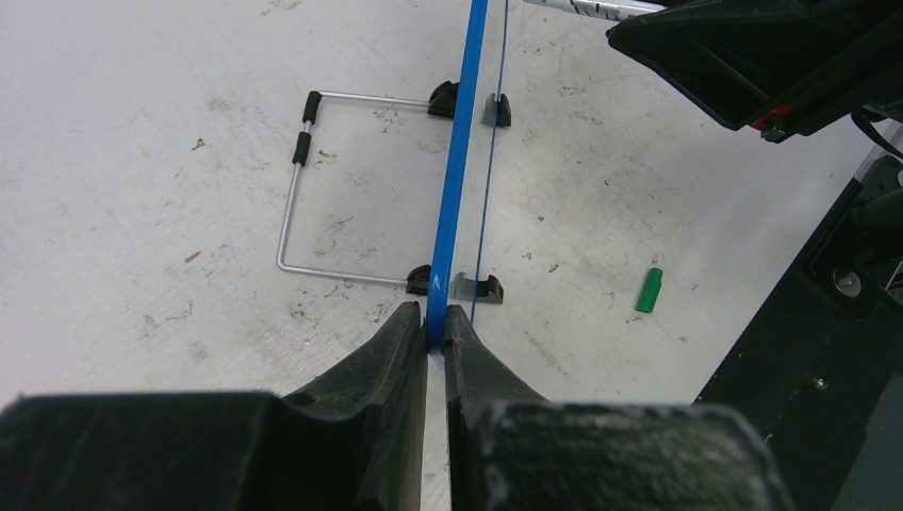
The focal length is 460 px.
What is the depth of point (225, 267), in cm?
33.4
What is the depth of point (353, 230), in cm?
36.0
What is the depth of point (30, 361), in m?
0.293
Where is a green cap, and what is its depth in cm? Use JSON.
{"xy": [649, 291], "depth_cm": 38.8}
